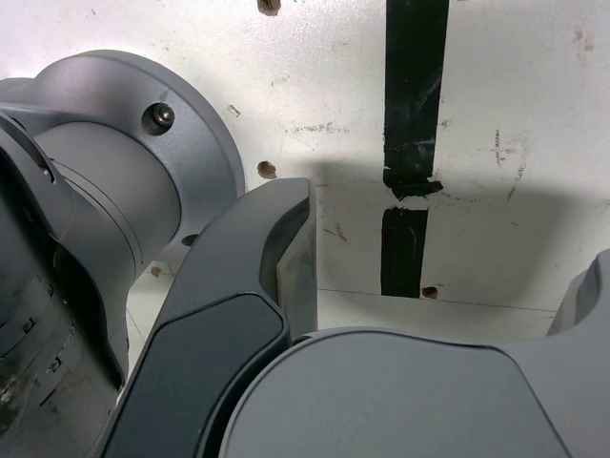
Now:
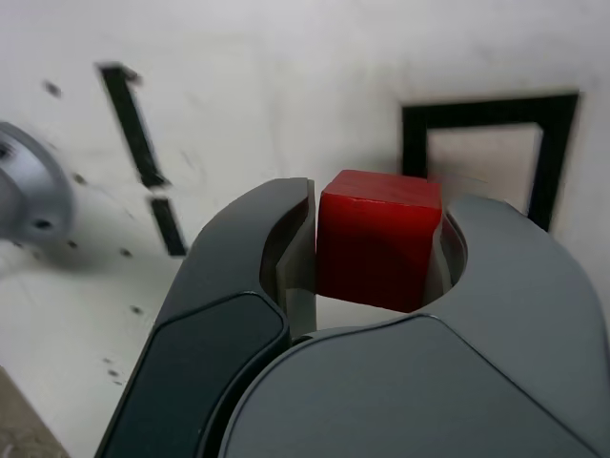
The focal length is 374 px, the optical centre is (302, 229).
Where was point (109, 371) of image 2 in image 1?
hidden
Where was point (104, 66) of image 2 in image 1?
out of view
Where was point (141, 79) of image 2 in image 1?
out of view
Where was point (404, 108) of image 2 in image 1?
out of view
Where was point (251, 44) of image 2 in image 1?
out of view
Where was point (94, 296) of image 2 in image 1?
hidden
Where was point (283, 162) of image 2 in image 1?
out of view
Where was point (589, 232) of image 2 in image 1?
out of view
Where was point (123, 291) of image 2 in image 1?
hidden
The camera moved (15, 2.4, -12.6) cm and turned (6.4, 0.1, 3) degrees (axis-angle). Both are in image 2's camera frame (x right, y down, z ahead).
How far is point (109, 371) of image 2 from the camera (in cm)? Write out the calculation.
In image 1: hidden, so can't triangulate
Depth ≈ 41.1 cm
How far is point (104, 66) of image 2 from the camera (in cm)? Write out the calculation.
In image 1: out of view, so can't triangulate
Depth ≈ 23.7 cm
